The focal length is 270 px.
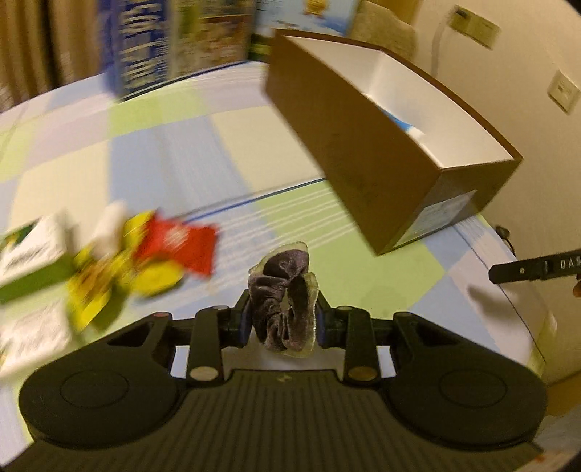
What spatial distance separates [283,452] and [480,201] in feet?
1.219

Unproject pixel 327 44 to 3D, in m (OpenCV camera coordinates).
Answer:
(0.074, -0.320, 0.383)

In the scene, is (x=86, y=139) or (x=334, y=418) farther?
(x=86, y=139)

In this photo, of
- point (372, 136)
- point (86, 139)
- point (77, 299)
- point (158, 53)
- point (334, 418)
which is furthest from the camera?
point (158, 53)

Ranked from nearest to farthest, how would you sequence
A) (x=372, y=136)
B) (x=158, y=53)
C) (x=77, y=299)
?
(x=77, y=299) → (x=372, y=136) → (x=158, y=53)

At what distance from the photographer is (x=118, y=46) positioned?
0.272 meters

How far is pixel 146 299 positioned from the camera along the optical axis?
194 millimetres

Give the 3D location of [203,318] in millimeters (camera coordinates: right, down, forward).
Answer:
(-29, 32, 91)

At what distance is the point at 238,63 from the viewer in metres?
0.490

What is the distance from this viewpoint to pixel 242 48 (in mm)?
463

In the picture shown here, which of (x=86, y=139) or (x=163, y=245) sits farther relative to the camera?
(x=86, y=139)

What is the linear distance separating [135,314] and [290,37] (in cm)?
42.8

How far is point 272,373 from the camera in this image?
2.41 inches

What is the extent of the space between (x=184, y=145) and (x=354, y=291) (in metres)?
0.256

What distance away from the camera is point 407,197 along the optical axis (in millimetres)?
205

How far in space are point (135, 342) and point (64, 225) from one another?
19.3 cm

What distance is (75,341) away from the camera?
0.143m

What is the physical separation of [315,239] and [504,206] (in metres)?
0.772

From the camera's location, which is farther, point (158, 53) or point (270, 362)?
point (158, 53)

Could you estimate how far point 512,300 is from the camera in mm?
255

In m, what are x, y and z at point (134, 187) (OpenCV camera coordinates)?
(-0.160, -0.047, 0.257)

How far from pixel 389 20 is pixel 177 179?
78.7 cm

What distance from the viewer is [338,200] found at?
0.302 meters
